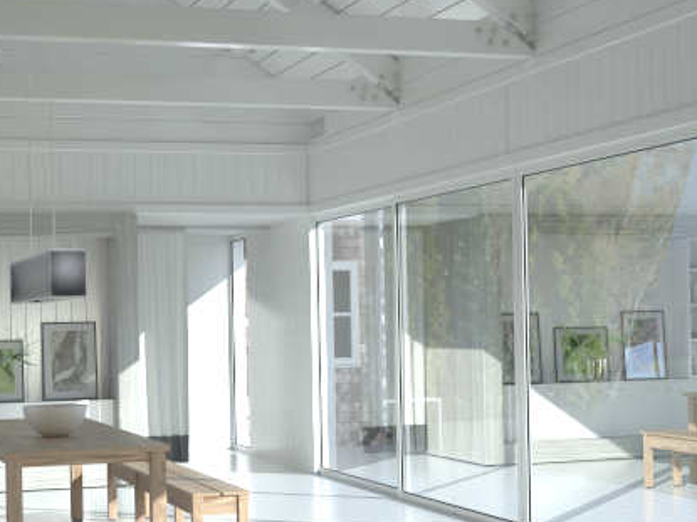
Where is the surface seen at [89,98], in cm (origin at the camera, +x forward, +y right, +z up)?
(1083, -190, 119)

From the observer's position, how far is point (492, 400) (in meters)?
10.1

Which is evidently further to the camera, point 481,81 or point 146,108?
point 146,108

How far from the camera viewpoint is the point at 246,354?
56.1 feet

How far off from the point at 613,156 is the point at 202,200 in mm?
5622

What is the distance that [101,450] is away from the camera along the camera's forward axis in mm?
7970

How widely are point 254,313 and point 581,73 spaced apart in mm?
7257

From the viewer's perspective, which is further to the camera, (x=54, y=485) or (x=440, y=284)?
(x=54, y=485)

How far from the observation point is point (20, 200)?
12901 millimetres

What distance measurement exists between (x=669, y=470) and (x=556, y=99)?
96.9 inches

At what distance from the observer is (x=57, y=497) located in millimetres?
12208

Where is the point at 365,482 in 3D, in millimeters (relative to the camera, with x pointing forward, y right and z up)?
(12584, 142, -1895)

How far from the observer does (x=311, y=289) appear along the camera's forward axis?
13.8 metres

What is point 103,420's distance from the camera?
13.1m

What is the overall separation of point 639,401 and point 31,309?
6.63m

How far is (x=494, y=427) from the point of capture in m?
10.1

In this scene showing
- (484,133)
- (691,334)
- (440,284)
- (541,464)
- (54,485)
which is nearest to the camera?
(691,334)

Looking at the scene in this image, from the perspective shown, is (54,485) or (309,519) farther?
(54,485)

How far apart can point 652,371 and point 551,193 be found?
1576 millimetres

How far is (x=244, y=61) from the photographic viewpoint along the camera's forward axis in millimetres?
13642

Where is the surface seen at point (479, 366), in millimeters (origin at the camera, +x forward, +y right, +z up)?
(10347, 912, -742)

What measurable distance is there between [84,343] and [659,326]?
261 inches

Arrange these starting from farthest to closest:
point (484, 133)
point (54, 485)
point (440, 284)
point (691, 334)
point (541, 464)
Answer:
point (54, 485), point (440, 284), point (484, 133), point (541, 464), point (691, 334)
